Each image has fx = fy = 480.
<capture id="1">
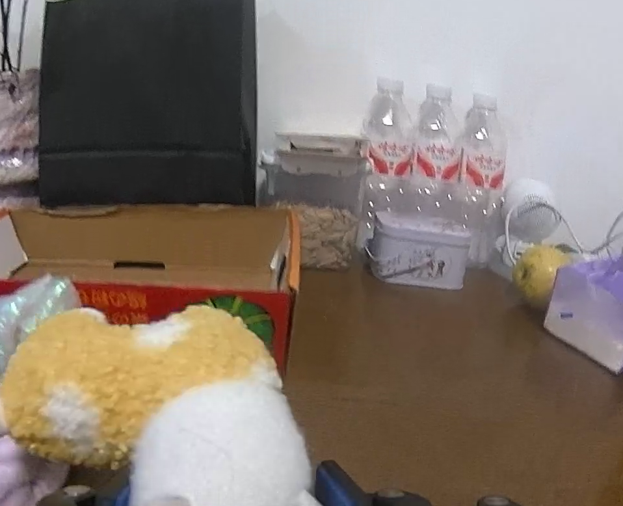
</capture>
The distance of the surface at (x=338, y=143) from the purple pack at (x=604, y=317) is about 0.31m.
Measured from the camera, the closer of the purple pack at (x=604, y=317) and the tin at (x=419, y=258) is the purple pack.
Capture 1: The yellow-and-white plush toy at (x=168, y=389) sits 0.13m from the camera.
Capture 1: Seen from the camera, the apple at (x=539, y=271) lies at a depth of 0.47m.
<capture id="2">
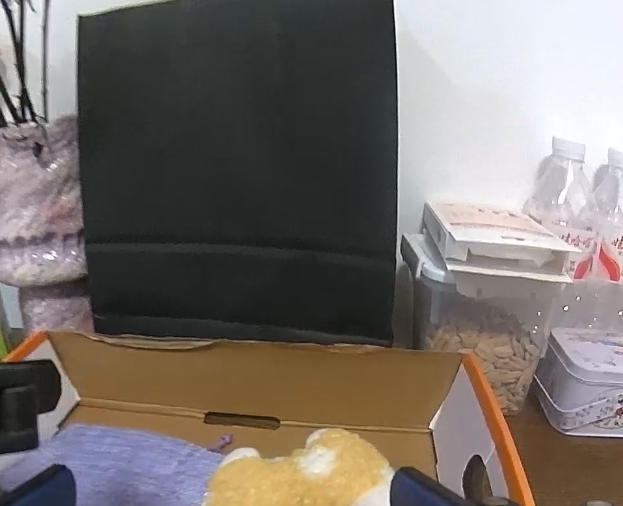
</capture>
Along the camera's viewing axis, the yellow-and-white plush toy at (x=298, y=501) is 0.21m out.
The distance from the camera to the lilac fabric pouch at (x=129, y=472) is 0.26m.
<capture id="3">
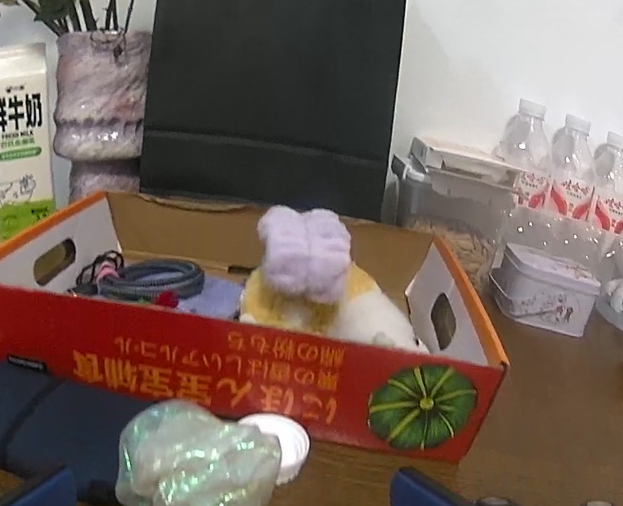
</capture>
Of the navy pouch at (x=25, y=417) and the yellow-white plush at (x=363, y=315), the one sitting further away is the yellow-white plush.
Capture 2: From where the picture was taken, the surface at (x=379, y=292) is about 0.34m away.
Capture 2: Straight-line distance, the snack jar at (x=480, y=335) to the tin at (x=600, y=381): 0.11m.
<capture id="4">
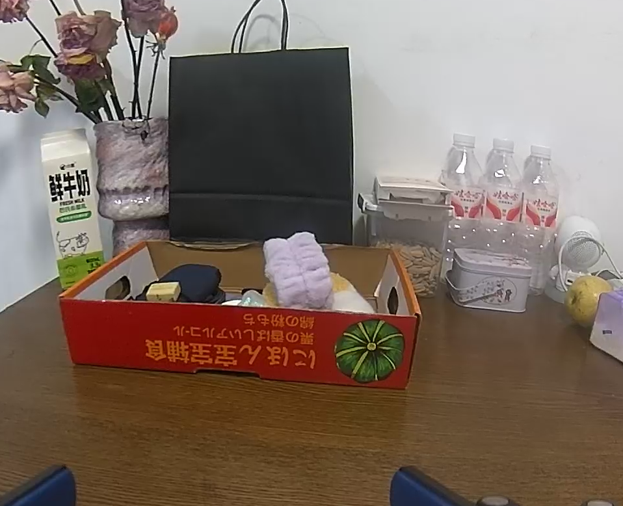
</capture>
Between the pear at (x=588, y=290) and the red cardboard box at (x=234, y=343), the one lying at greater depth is the pear.
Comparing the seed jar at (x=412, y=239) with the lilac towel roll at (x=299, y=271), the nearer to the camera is the lilac towel roll.
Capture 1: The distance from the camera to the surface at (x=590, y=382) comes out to 0.35m.
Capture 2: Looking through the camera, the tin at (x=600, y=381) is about 0.32m away.
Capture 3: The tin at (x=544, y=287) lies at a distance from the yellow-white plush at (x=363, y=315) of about 0.25m.
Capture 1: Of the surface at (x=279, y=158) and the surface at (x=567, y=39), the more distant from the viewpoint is the surface at (x=567, y=39).
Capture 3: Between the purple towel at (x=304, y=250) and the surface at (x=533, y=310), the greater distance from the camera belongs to the surface at (x=533, y=310).
